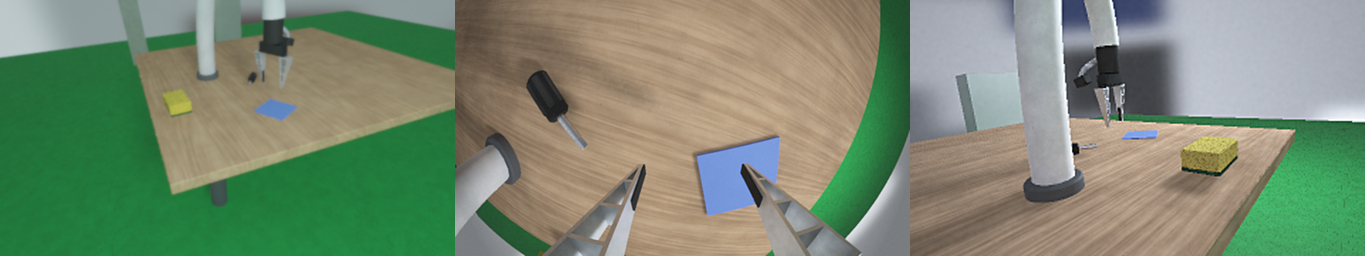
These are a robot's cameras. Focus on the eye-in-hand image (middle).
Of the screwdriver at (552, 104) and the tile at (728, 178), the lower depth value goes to the screwdriver.
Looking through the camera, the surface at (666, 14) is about 12.6 centimeters away.
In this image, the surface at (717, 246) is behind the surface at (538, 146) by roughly 7.3 centimeters.
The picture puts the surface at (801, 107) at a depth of 15.9 centimeters.
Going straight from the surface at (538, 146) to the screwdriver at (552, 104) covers 9.3 centimeters.
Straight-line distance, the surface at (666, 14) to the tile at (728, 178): 17.9 centimeters.
